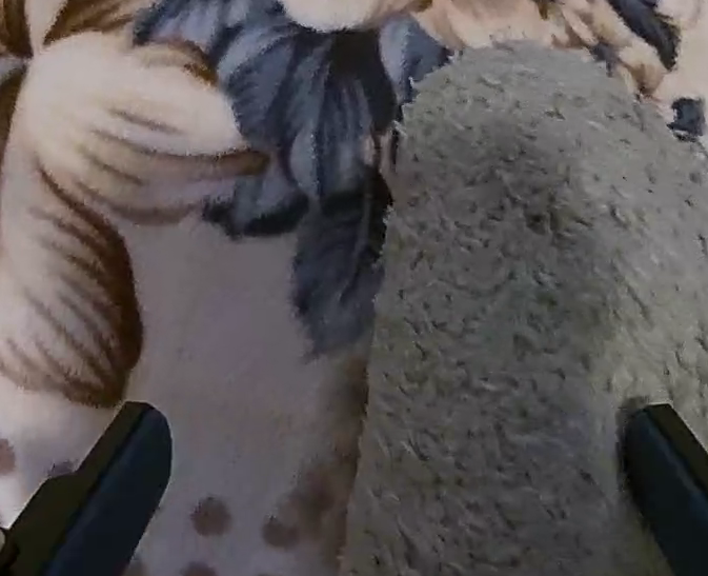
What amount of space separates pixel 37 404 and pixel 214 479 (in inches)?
2.05

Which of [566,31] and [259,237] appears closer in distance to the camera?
[259,237]

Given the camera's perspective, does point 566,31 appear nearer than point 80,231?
No

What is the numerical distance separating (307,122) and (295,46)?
0.025 metres

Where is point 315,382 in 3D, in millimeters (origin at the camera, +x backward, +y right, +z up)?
(-181, -11, -27)

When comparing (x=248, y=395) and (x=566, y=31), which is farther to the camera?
(x=566, y=31)

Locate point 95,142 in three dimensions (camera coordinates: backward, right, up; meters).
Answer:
(-0.166, -0.072, 0.039)

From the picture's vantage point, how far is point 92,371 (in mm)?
161

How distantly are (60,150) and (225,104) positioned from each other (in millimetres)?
50

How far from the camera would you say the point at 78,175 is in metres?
0.164

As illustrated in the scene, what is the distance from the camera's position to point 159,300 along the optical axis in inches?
6.65

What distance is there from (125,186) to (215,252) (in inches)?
1.22

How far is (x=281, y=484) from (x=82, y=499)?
9.2cm

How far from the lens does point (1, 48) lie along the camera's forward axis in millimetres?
157

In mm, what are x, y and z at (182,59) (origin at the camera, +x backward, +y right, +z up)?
(-175, -51, 66)

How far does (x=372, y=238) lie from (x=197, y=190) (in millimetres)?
53

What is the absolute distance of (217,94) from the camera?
0.177 m

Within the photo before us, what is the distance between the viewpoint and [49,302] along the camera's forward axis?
15.9 cm

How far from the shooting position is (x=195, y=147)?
0.175 m

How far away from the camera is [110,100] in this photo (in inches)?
6.60

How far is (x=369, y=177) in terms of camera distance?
0.626ft
